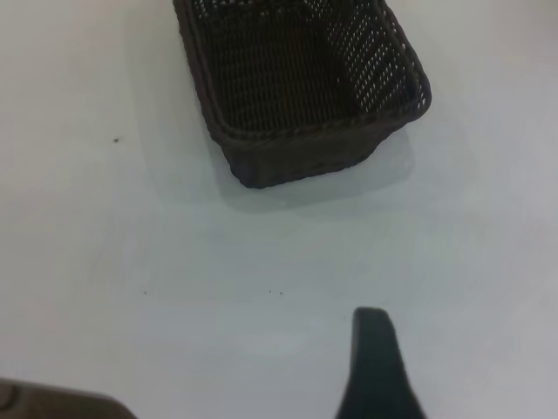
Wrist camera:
the surface at (282, 372) or the surface at (127, 55) farther away ... surface at (127, 55)
the surface at (172, 184) z-depth (cm) ... 52.1
the surface at (511, 45) observed depth (cm) ... 63.5
camera depth of the surface at (345, 97) (cm) ... 57.0
front-most of the surface at (291, 291), the surface at (129, 124) ... surface at (291, 291)
the surface at (282, 372) ↔ the surface at (511, 45) distance (cm) ... 47.5
